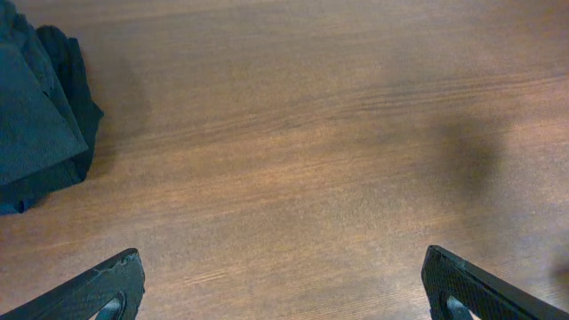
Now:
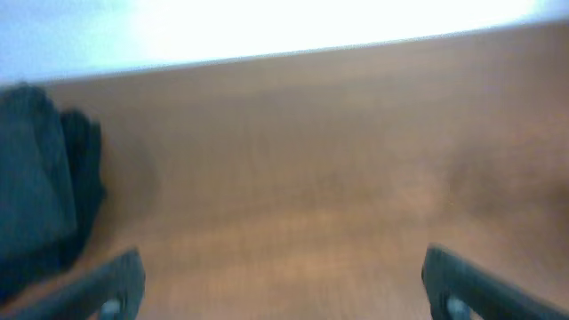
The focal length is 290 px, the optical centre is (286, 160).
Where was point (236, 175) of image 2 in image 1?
[219, 98]
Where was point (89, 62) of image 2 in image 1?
out of view
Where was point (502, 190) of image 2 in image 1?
[445, 119]
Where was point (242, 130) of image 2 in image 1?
[222, 51]
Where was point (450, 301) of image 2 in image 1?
on the gripper
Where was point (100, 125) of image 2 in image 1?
[77, 41]
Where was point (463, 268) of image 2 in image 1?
on the gripper
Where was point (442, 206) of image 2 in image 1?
[393, 131]
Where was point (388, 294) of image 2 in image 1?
[339, 198]
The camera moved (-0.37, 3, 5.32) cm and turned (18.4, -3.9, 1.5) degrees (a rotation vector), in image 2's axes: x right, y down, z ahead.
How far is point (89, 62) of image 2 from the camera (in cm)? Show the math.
Match in image 1: out of view, so can't triangulate
Depth by eye ~ 57.3 cm
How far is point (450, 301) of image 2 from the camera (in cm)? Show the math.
Match in image 1: it moves with the camera, so can't triangulate
Depth by eye ~ 8.2 cm
